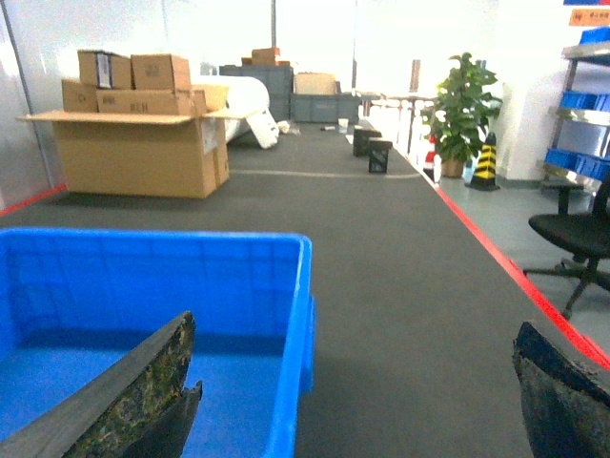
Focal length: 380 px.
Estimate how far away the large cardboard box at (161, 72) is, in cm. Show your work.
True size ~ 16.4 cm
Endpoints: (133, 72), (190, 72)
Size in the image = 190 - 133 = 57 px
Depth = focal length * true size / size in the image = 380 * 16.4 / 57 = 109.3 cm
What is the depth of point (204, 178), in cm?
115.8
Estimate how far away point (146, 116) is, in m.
1.070
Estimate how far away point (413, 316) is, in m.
0.632
